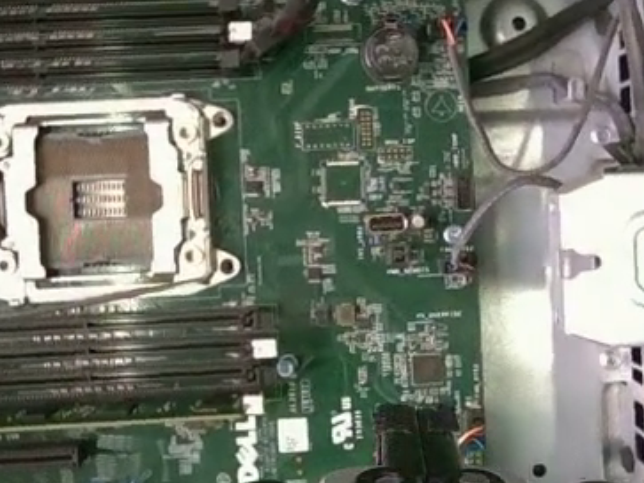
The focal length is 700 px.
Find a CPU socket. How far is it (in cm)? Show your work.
Pixel: (96, 183)
Endpoints: (94, 102), (103, 293)
Size in the image = √((103 − 94)² + (293 − 102)²) = 191 px
Physical size ≈ 7.3 cm
Distance from the camera = focal length × physical size / size in the image = 700 × 7.3 / 191 = 26.8 cm
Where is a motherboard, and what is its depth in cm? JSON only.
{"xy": [132, 245], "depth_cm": 26.6}
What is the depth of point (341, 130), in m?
0.274
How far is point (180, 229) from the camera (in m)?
0.265
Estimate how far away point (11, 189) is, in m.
0.261
